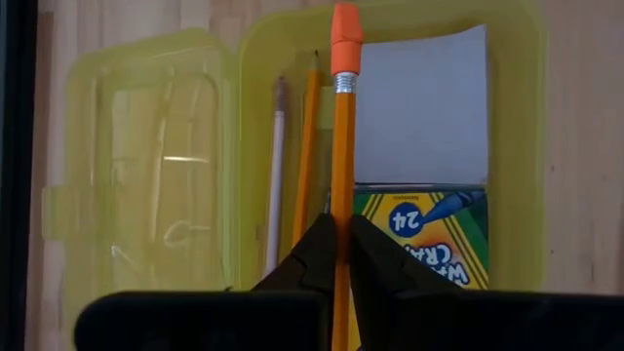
- Please give distance of the surface at (242, 240) from the surface at (68, 309). Use cm. Just the number.
= 16.7
- What distance is the surface at (242, 240) from the camera at? Use cm. Just the number.
= 18.4
- Camera distance of the surface at (232, 249)? Use cm. Just the number.
= 18.7
- Could you estimate how far the surface at (448, 145) is from the camera? Use cm. Just the number.
= 16.0
- Identify the one closer to the camera: the surface at (68, 309) or the surface at (289, 74).
= surface at (289, 74)
